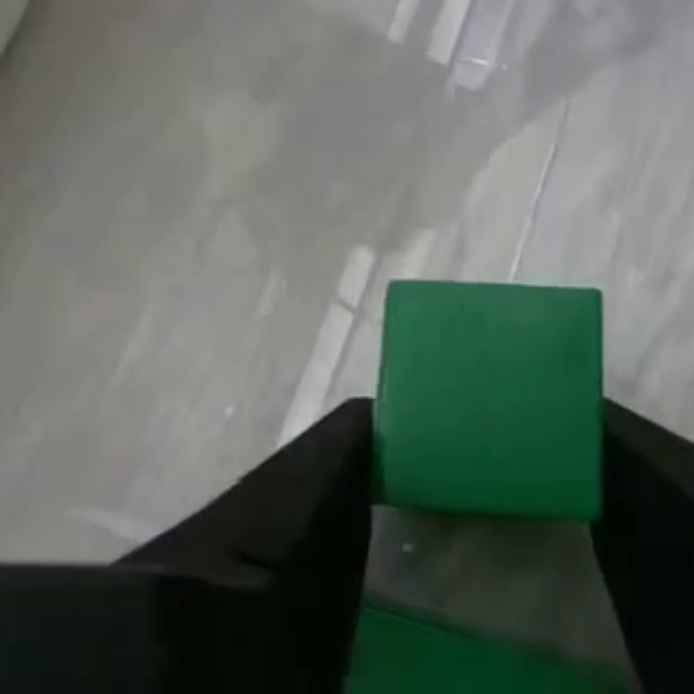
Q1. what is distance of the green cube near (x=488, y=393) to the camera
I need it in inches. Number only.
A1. 4

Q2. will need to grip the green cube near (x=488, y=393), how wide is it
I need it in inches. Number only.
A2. 1

